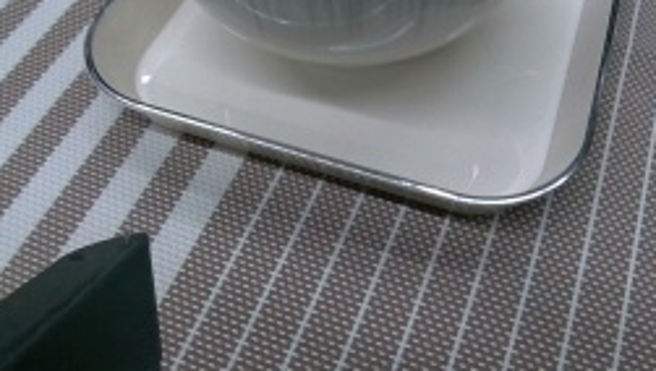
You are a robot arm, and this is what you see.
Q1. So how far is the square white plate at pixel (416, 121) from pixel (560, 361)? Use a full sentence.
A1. The actual distance between the square white plate at pixel (416, 121) and pixel (560, 361) is close to 8.1 centimetres.

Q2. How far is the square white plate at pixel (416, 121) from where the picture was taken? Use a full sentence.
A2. Along the camera's viewing axis, the square white plate at pixel (416, 121) is 17.4 centimetres out.

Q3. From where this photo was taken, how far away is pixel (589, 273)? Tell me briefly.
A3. The z-distance from the camera to pixel (589, 273) is 14.5 centimetres.

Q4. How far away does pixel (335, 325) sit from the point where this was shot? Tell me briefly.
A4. Along the camera's viewing axis, pixel (335, 325) is 14.4 centimetres out.

